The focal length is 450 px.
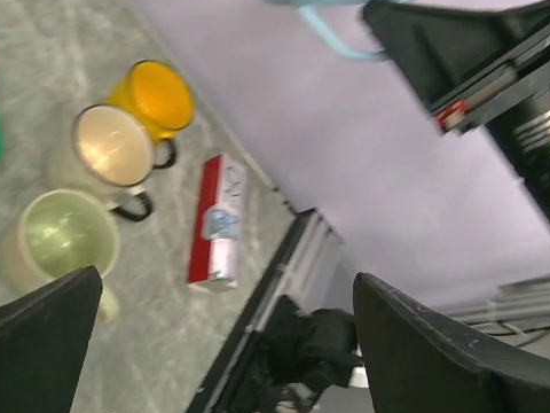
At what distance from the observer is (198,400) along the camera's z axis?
51.7 cm

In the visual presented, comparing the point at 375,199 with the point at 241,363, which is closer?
the point at 241,363

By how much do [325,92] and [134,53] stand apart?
276mm

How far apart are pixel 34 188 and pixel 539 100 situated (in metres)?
0.443

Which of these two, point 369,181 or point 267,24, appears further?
point 369,181

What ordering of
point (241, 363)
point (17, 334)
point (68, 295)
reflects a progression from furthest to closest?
point (241, 363) → point (68, 295) → point (17, 334)

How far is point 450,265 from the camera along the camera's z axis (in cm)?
78.7

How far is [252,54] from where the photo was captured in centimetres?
66.9

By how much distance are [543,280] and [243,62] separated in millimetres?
585

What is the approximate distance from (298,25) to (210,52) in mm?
147

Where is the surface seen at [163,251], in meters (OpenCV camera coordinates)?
(-0.138, 0.056, 0.546)

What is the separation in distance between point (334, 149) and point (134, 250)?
1.180ft

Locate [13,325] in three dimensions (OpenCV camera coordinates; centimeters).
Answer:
(-5.6, 2.5, 9.1)

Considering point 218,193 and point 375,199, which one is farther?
point 375,199

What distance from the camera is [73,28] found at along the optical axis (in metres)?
0.553

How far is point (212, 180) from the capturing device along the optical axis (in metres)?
0.611

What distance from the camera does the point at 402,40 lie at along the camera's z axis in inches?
11.36

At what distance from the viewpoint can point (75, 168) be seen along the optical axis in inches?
16.30

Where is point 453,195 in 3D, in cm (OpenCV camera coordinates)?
(27.0, -1.6, 70.2)

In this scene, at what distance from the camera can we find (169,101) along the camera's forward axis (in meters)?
0.517

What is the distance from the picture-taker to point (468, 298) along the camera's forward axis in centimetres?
82.0

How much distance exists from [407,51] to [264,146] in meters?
0.483

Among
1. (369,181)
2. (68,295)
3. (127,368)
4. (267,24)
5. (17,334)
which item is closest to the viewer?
(17,334)
